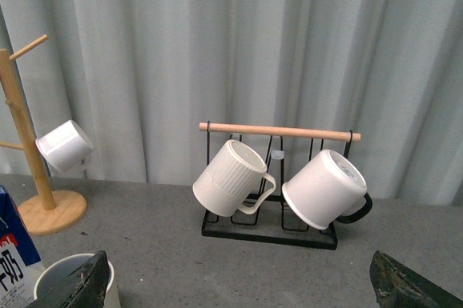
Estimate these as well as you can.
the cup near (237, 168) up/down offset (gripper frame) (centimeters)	13.4 down
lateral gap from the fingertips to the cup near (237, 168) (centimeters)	3.4 right
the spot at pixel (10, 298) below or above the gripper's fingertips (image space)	below
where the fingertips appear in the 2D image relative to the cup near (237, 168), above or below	below
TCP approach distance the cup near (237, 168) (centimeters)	33.2
